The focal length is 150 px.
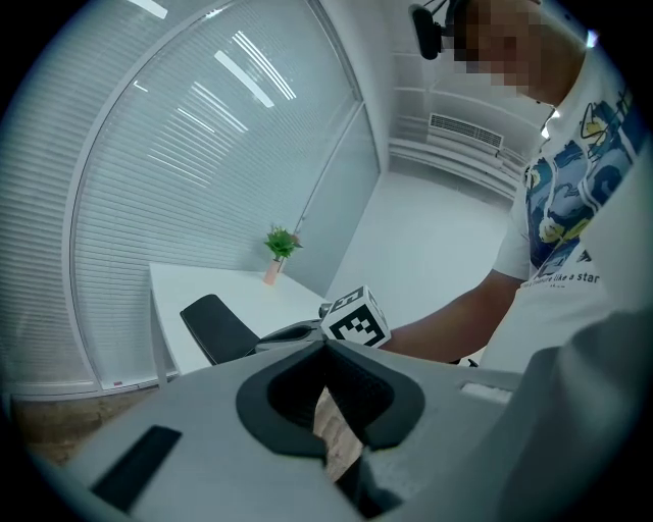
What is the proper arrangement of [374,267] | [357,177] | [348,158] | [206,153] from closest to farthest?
[206,153]
[348,158]
[357,177]
[374,267]

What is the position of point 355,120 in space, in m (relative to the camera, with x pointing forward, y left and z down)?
(1.119, -0.265, -1.291)

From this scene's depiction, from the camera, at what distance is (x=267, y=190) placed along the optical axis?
30.53 inches

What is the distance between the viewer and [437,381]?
0.046 metres

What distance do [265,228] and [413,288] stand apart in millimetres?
1879

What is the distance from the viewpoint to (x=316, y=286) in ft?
5.891

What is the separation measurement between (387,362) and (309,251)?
52.01 inches

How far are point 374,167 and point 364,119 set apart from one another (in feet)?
2.359

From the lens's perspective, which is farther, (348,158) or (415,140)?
(415,140)

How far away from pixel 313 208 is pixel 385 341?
3.757 feet

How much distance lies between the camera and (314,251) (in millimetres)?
1450

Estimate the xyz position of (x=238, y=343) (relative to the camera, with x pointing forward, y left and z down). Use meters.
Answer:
(0.330, 0.223, 0.209)

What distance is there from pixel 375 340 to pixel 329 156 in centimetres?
126.7

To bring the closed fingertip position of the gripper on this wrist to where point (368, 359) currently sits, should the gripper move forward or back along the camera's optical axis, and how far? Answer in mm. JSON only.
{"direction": "back", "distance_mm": 33}

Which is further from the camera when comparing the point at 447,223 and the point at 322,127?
the point at 447,223

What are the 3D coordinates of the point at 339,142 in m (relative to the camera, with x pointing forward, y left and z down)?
(1.069, -0.101, -0.963)

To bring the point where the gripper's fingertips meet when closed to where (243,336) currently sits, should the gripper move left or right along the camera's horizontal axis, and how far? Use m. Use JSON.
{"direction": "left", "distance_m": 0.231}

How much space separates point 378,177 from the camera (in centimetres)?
209.4

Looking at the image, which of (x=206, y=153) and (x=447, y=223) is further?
(x=447, y=223)

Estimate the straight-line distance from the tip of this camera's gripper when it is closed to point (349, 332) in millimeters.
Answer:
67

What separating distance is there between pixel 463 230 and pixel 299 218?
2199 millimetres

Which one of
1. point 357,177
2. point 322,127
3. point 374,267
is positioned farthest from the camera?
point 374,267

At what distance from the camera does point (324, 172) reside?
43.13 inches

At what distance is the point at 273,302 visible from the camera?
2.095 feet

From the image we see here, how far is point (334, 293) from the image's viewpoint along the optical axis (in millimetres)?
2137

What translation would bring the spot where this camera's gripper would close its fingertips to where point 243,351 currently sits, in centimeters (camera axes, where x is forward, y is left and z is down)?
(20.4, 21.0, 16.7)

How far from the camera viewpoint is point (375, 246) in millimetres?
2045
